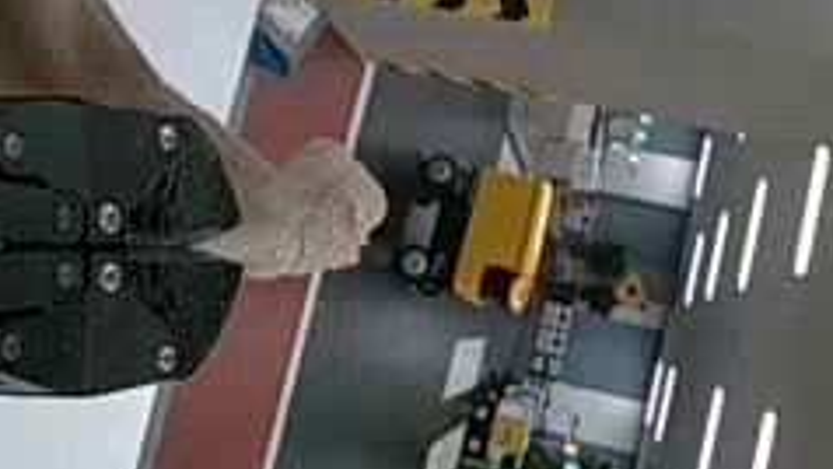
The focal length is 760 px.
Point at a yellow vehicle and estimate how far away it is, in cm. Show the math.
Position in the image: (477, 218)
Opposite edges: (462, 296), (491, 170)
Apparent span = √((491 - 462)² + (296 - 170)²) = 129 px
Real span ≈ 71.1 cm
Depth = focal length · real span / apparent span = 760 · 71.1 / 129 = 418.9 cm
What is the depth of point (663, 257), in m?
14.355
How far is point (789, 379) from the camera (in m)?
5.931
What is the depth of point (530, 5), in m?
2.166
